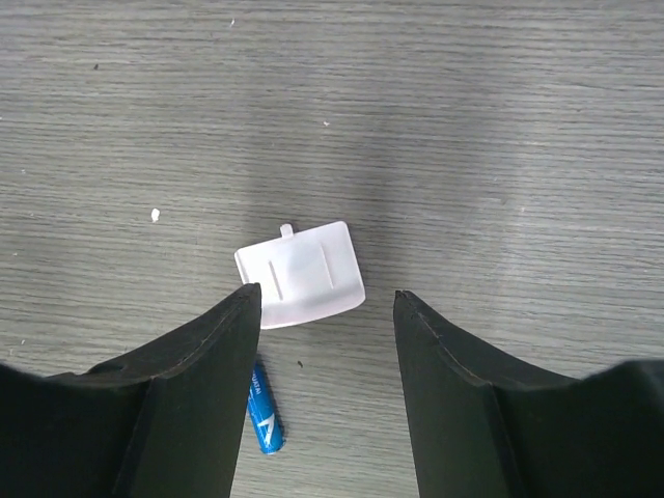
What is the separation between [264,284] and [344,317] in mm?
37

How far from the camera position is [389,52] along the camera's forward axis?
0.153 metres

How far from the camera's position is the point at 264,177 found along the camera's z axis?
165 mm

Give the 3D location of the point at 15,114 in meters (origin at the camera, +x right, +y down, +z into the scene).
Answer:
(-0.135, -0.057, 0.170)

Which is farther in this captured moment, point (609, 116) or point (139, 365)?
point (609, 116)

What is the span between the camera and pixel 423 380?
0.330 feet

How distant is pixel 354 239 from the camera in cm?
16.6

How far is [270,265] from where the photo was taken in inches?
6.72

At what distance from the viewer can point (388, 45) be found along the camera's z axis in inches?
6.01

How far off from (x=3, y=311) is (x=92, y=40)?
0.421ft

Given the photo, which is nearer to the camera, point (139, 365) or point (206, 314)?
point (139, 365)

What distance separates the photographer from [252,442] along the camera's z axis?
186 millimetres

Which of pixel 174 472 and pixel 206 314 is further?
pixel 206 314

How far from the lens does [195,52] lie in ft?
0.522

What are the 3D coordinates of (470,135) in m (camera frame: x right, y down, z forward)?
(0.053, -0.043, 0.156)

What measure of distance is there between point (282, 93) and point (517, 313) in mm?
129

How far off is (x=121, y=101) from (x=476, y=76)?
0.141 m

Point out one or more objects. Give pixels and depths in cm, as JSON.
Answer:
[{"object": "small white battery cover", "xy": [302, 272], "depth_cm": 17.0}, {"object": "blue battery", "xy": [265, 410], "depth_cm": 17.3}]
